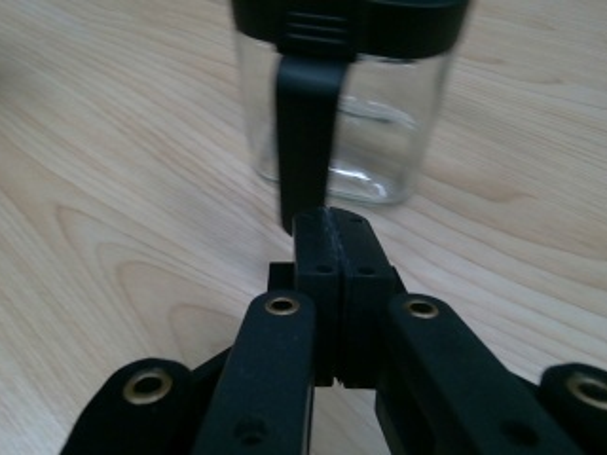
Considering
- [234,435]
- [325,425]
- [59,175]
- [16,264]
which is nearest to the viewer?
[234,435]

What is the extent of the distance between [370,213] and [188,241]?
0.076 metres

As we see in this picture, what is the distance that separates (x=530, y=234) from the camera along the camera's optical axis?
0.545ft

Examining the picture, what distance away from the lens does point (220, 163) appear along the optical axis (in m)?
0.192

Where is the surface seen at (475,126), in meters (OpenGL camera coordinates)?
(0.086, 0.051, -0.207)

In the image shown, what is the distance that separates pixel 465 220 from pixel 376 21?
0.310 ft

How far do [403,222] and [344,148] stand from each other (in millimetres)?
50

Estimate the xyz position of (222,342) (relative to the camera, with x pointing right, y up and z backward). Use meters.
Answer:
(-0.027, -0.039, -0.140)

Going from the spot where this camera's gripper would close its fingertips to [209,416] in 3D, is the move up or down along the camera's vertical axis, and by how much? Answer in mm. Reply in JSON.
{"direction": "down", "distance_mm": 17}

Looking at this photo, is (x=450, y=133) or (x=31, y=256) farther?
(x=450, y=133)

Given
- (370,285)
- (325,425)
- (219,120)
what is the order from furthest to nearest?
(219,120), (325,425), (370,285)

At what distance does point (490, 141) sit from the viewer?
0.200 m

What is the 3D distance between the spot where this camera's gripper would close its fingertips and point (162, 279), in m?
0.074

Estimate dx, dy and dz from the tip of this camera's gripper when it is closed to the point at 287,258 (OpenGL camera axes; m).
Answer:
(-0.012, -0.006, -0.047)

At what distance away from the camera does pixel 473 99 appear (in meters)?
0.220

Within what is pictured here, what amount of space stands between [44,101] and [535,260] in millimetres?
255

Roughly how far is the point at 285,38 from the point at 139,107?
14.6cm

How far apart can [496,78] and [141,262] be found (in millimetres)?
210

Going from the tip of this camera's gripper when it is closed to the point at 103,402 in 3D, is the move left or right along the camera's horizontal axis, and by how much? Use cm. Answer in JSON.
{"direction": "left", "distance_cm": 3.3}

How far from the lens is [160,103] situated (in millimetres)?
222

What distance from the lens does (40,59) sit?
25.0 centimetres

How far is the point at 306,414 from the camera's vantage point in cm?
5.2

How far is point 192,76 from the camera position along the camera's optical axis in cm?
23.7

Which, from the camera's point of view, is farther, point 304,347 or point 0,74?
point 0,74

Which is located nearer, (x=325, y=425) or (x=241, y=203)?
(x=325, y=425)

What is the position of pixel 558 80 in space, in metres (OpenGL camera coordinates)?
(0.141, 0.082, -0.231)

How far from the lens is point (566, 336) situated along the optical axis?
14.0 centimetres
